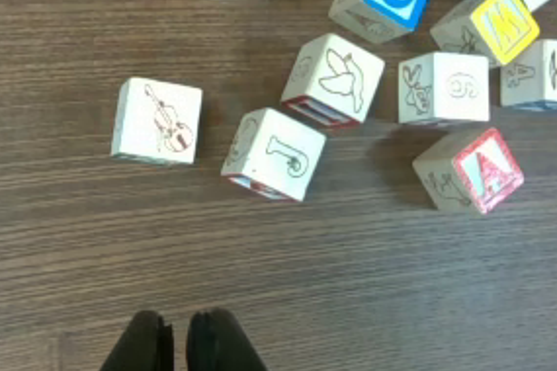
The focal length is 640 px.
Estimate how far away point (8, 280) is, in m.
0.26
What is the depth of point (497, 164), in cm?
28.8
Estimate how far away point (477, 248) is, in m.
0.32
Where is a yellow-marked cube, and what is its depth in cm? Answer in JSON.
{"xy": [489, 28], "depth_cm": 29.3}
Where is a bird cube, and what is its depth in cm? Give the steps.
Position in the image: (276, 147)
Opposite edges: (236, 139), (313, 171)
Span in the image = √((313 - 236)² + (171 - 139)²) = 83 px
Actual span ≈ 3.5 cm
Depth = focal length · actual span / span in the image = 640 · 3.5 / 83 = 27.0 cm
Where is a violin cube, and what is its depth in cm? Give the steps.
Position in the image: (159, 106)
Opposite edges: (150, 163), (163, 82)
Span in the image = √((163 - 150)² + (163 - 82)²) = 82 px
Actual span ≈ 3.2 cm
Depth = focal length · actual span / span in the image = 640 · 3.2 / 82 = 25.0 cm
